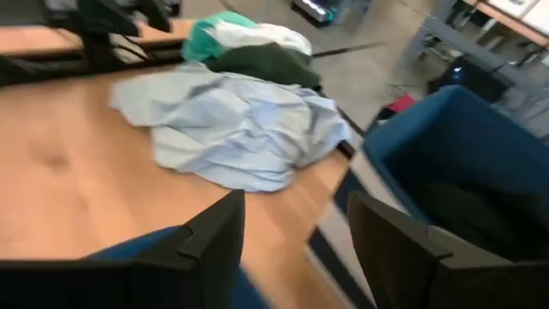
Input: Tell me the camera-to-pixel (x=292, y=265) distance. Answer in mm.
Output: 448 mm.
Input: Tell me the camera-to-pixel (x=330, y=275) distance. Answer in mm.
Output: 397 mm.
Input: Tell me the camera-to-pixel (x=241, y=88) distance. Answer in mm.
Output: 497 mm.
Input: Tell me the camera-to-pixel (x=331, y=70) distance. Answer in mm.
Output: 2580 mm.
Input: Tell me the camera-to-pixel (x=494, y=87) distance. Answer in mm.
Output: 2356 mm.
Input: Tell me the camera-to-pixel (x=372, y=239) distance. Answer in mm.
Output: 88 mm.
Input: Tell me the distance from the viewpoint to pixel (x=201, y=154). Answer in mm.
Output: 471 mm.
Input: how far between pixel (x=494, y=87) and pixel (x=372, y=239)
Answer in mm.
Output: 2990 mm.
